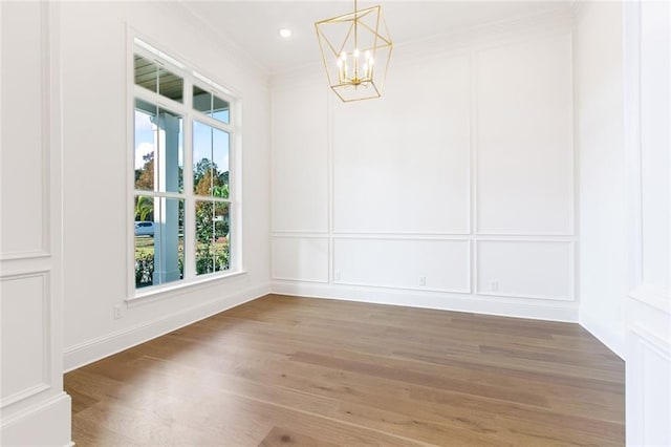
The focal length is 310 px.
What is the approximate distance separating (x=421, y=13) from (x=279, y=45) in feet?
5.99

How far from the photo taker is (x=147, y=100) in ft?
9.90

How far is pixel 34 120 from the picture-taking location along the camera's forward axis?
1.39m

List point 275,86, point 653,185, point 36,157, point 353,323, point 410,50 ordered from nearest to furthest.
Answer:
1. point 653,185
2. point 36,157
3. point 353,323
4. point 410,50
5. point 275,86

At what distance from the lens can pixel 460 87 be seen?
385 centimetres

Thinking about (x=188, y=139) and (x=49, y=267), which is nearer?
(x=49, y=267)

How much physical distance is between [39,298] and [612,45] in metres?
4.32

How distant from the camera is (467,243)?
3.83m

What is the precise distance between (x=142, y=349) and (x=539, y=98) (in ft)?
15.9

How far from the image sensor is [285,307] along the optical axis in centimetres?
402

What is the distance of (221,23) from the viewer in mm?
3561

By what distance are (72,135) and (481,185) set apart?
13.4 feet

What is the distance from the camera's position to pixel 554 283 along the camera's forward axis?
3465 millimetres

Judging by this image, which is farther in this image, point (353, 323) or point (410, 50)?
point (410, 50)

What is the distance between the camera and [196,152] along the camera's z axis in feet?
12.1

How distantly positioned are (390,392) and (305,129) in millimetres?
3776

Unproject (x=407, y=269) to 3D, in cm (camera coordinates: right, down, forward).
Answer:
(97, 61, 411)

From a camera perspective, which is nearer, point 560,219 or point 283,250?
point 560,219

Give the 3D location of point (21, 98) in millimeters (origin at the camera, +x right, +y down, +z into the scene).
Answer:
(-1387, -554, 1349)

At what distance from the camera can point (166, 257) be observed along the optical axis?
10.8 feet

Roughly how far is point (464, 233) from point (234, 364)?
2.98 metres

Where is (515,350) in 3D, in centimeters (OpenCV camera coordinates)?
(156, 111, 265)

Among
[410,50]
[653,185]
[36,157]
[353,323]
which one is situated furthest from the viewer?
[410,50]
